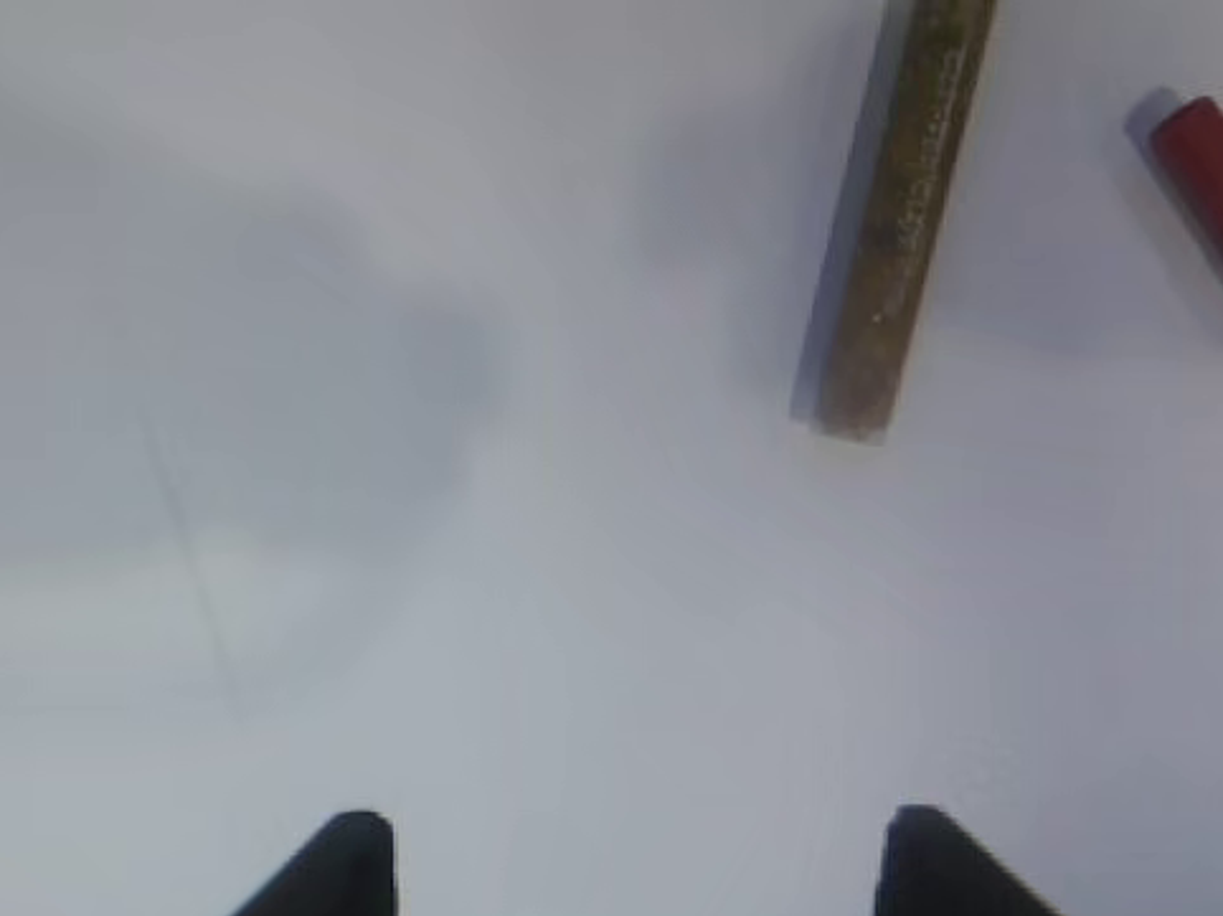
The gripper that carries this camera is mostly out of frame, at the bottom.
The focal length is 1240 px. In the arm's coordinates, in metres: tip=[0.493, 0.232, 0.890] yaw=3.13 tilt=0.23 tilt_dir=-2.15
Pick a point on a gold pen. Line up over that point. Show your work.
Gold pen: at (899, 216)
Where the gripper would land: (550, 626)
Error right in the picture ≈ 0.061 m
Error up in the picture ≈ 0.076 m
Picture right, in the arm's axes = (cos(yaw), sin(yaw)) = (cos(3.13), sin(3.13)) = (-1.000, 0.012)
Picture up, in the arm's axes = (-sin(yaw), cos(yaw)) = (-0.012, -1.000)
Move = error right · picture right + error up · picture up = 0.061 · (-1.000, 0.012) + 0.076 · (-0.012, -1.000) = (-0.062, -0.075) m
Target = tip + move = (0.493, 0.232) + (-0.062, -0.075) = (0.431, 0.157) m
Length of the move = √((-0.062)² + (-0.075)²) = 0.097 m
Already lined up (within 0.02 m)? 0.097 ≥ 0.02, so no
